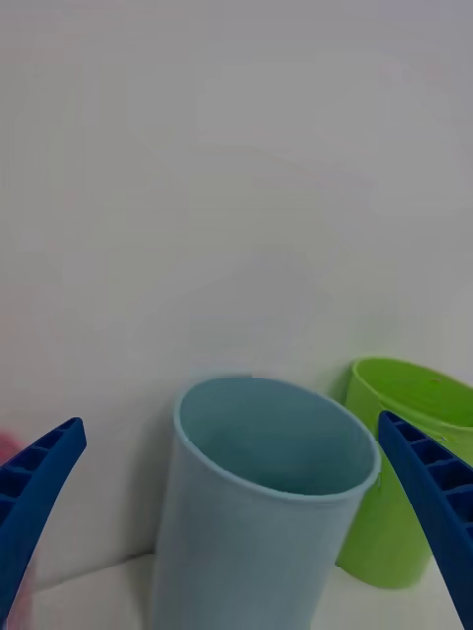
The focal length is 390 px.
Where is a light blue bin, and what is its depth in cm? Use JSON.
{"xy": [245, 532], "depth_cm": 25.2}
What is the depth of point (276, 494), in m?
0.236
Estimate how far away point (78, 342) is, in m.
0.307
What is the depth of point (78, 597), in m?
0.368
